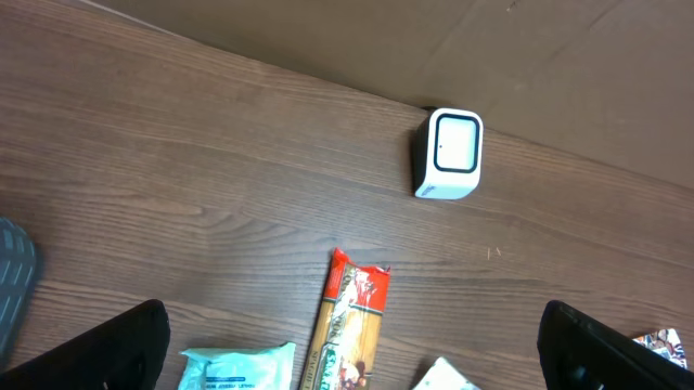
displacement to the orange-ended packet @ (x=338, y=369), fingertip origin, gripper axes
(in cm) Digits only. Positive means right and up and forward. -> (-1.3, -30.7, 22.0)
